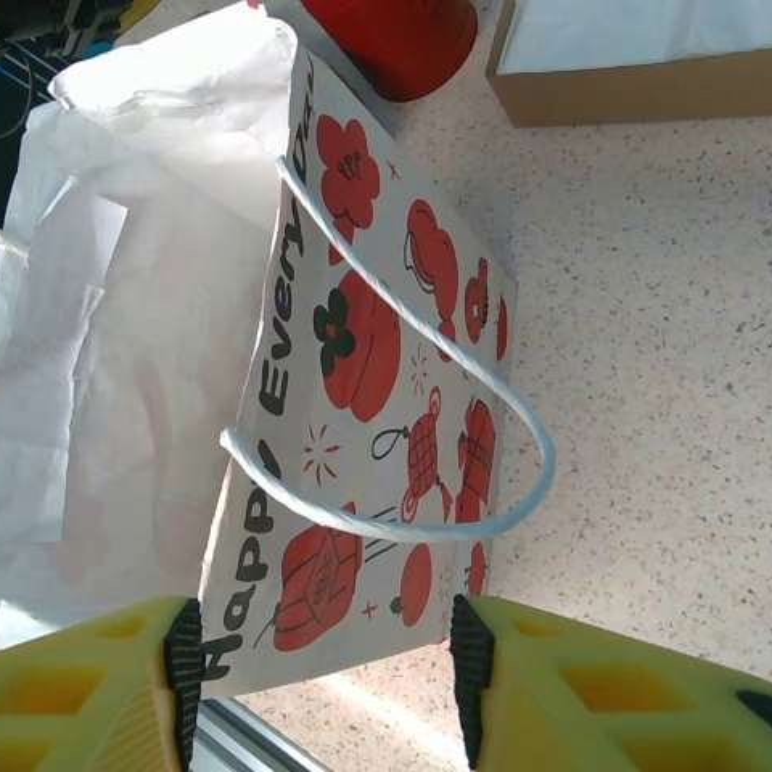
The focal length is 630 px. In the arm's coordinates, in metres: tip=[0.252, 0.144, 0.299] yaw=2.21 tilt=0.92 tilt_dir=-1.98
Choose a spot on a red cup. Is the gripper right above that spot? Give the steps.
Red cup: at (407, 47)
Where the gripper would land: (635, 597)
Error right in the picture ~ -0.082 m
Error up in the picture ~ 0.361 m
Picture right, in the arm's axes = (cos(yaw), sin(yaw)) = (cos(2.21), sin(2.21)) = (-0.597, 0.803)
Picture up, in the arm's axes = (-sin(yaw), cos(yaw)) = (-0.803, -0.597)
Move = error right * picture right + error up * picture up = -0.082 * (-0.597, 0.803) + 0.361 * (-0.803, -0.597) = (-0.241, -0.281) m
Goal = tip + move = (0.252, 0.144) + (-0.241, -0.281) = (0.011, -0.137) m
Distance to move = sqrt((-0.241)**2 + (-0.281)**2) = 0.370 m
Lined up (within 0.02 m)? 0.370 >= 0.02, so no
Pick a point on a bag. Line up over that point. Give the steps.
Bag: at (205, 148)
Where the gripper would land: (635, 597)
Error right in the picture ~ -0.116 m
Error up in the picture ~ 0.192 m
Picture right, in the arm's axes = (cos(yaw), sin(yaw)) = (cos(2.21), sin(2.21)) = (-0.597, 0.803)
Picture up, in the arm's axes = (-sin(yaw), cos(yaw)) = (-0.803, -0.597)
Move = error right * picture right + error up * picture up = -0.116 * (-0.597, 0.803) + 0.192 * (-0.803, -0.597) = (-0.085, -0.208) m
Goal = tip + move = (0.252, 0.144) + (-0.085, -0.208) = (0.167, -0.064) m
Distance to move = sqrt((-0.085)**2 + (-0.208)**2) = 0.225 m
Lined up already (within 0.02 m)? 0.225 >= 0.02, so no
